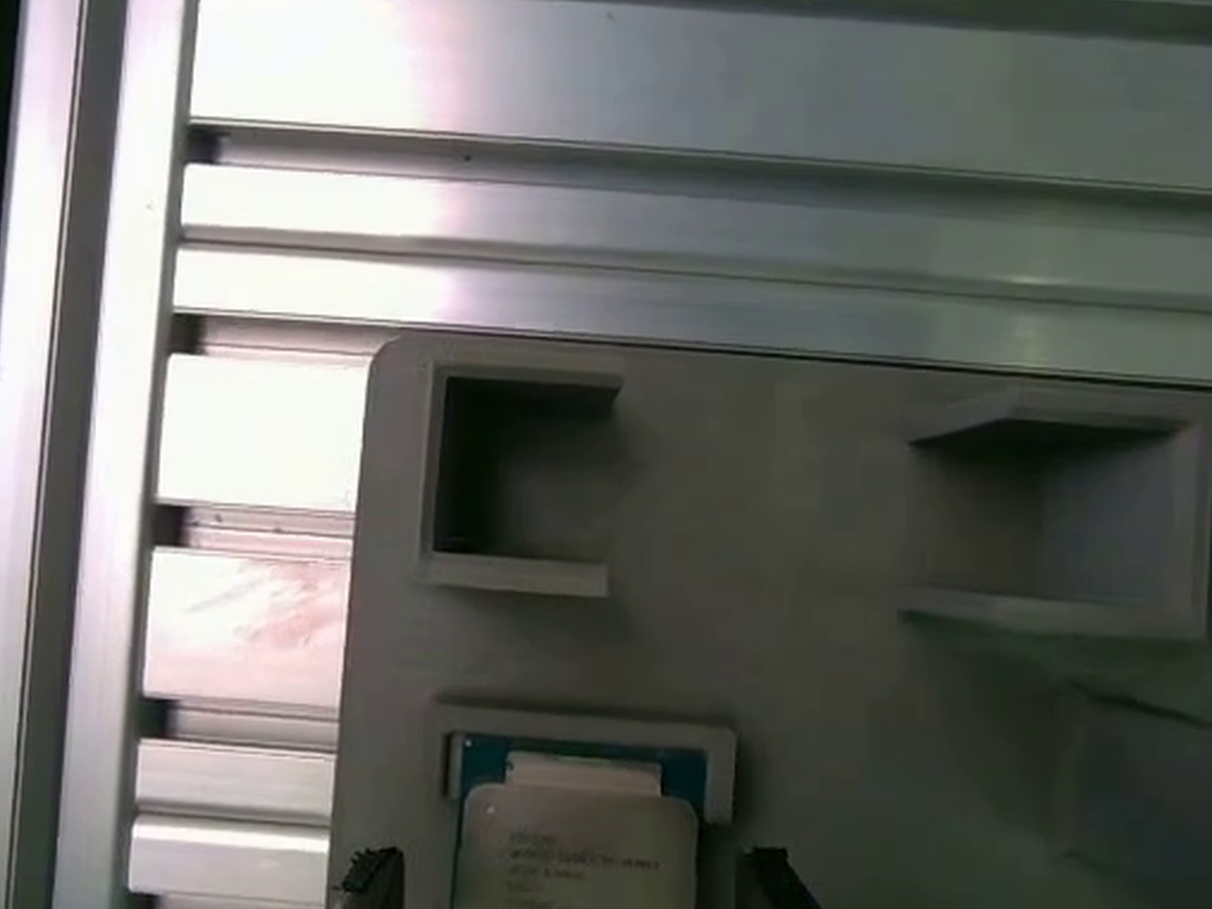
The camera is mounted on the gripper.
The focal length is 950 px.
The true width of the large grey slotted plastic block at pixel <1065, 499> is 4.9 cm.
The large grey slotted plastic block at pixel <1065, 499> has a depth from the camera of 17.2 cm.
